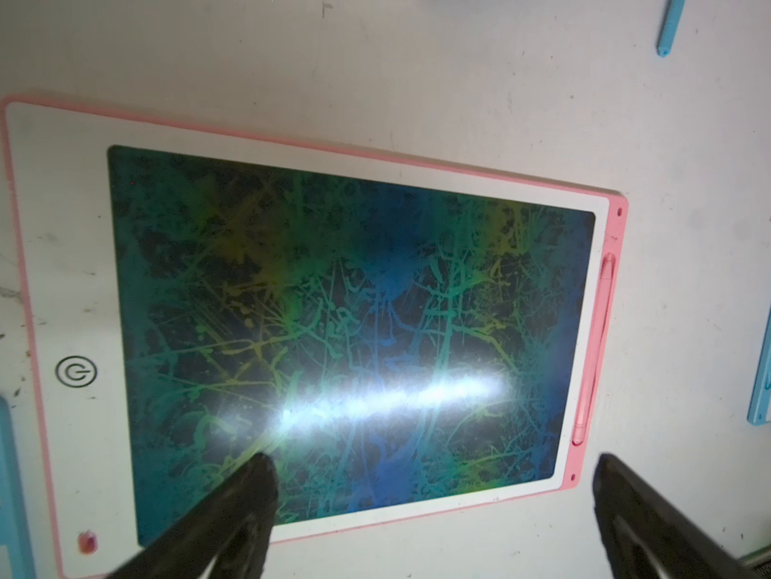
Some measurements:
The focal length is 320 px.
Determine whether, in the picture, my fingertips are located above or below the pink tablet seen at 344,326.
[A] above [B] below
B
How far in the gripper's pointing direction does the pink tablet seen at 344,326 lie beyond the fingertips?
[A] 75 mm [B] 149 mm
A
